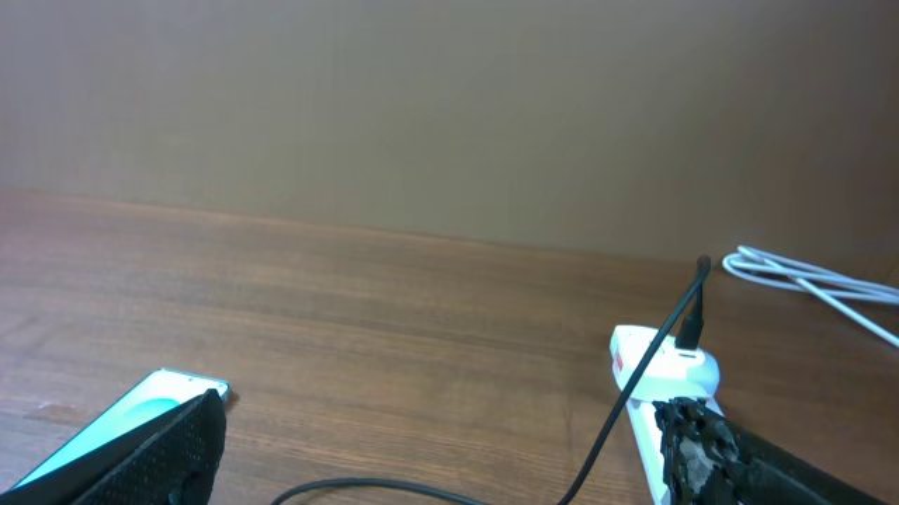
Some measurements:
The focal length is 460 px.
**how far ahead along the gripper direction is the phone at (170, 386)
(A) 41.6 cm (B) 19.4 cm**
B

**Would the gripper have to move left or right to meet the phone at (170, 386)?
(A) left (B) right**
A

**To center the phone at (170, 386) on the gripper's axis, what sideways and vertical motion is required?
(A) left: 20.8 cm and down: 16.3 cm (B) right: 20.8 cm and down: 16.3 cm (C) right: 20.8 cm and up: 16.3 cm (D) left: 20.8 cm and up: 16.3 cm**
A

